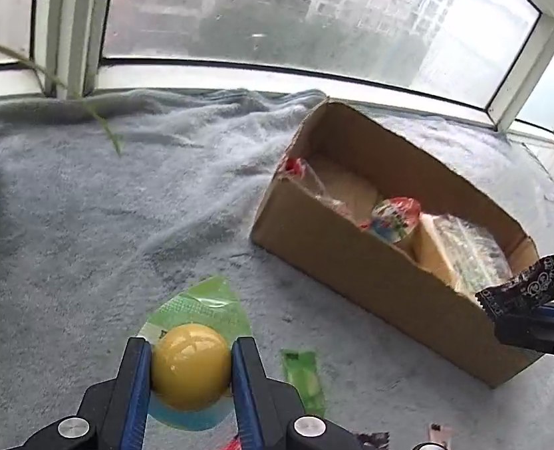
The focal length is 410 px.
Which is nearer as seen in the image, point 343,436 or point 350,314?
point 343,436

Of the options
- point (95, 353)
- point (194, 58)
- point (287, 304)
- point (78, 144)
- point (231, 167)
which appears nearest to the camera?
point (95, 353)

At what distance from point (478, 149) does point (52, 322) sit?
2.322ft

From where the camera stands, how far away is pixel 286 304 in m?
0.265

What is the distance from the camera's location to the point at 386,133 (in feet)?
1.250

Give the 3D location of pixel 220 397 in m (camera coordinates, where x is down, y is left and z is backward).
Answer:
(0.049, 0.015, -0.109)

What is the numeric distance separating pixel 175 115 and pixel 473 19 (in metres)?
0.565

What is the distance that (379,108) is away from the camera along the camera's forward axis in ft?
1.900

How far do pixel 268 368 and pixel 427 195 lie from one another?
0.255m

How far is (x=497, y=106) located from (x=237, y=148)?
733mm

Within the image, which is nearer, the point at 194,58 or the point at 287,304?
the point at 287,304

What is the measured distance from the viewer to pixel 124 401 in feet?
0.265

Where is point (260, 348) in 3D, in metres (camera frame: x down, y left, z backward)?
(0.073, 0.008, -0.236)

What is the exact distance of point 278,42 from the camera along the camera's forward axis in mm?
459

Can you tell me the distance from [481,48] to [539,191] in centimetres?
29.1

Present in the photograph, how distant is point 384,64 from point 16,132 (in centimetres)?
50.7

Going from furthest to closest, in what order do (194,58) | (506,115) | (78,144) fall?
1. (506,115)
2. (194,58)
3. (78,144)

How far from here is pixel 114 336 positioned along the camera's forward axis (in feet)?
0.650

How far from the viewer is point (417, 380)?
0.866 feet

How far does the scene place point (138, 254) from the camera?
239mm

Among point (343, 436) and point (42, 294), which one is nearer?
point (343, 436)

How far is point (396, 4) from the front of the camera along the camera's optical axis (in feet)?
1.631

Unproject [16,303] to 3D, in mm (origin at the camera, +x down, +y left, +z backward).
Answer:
(43, 142, -189)
